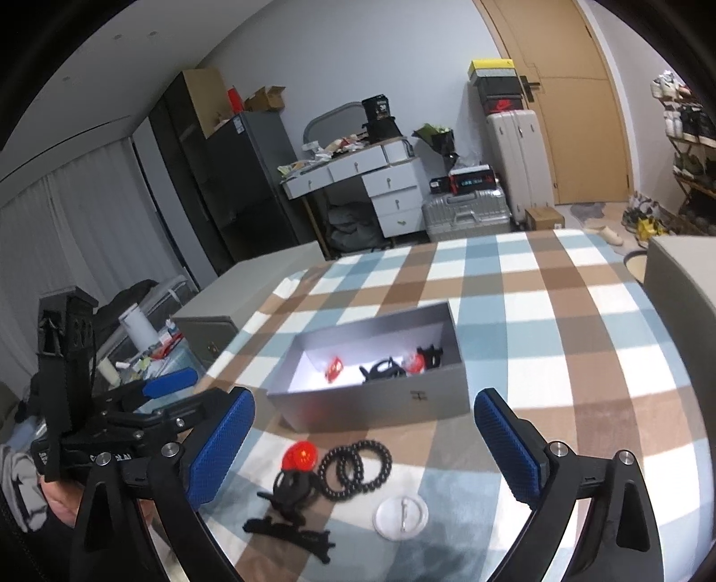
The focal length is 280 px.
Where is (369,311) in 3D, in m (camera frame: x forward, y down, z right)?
(0.437, 0.000, 0.005)

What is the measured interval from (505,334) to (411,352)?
0.368 ft

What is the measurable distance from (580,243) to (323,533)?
0.561 m

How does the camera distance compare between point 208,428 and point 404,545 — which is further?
point 404,545

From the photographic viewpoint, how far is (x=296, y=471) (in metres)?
0.199

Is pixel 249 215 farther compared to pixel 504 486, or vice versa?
pixel 249 215

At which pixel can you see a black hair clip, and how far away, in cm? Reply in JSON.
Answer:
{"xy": [290, 532], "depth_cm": 16.5}

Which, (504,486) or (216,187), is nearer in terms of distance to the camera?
(504,486)

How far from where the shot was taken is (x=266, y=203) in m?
1.947

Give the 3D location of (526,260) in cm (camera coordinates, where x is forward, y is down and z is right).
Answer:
(39.8, -8.4, 26.7)

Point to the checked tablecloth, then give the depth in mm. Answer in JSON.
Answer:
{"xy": [559, 323], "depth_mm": 265}

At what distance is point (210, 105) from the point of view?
5.566ft

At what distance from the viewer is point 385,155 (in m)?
1.508

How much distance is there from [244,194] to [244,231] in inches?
14.65

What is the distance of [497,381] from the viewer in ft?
0.793

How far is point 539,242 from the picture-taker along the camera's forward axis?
0.430m

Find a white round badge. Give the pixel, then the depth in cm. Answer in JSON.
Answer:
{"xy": [401, 515], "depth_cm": 16.6}

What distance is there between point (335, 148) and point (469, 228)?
107.6cm

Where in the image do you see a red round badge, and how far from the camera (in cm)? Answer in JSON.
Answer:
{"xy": [301, 455], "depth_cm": 23.8}

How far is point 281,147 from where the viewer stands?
6.340 feet

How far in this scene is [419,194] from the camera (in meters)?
1.600
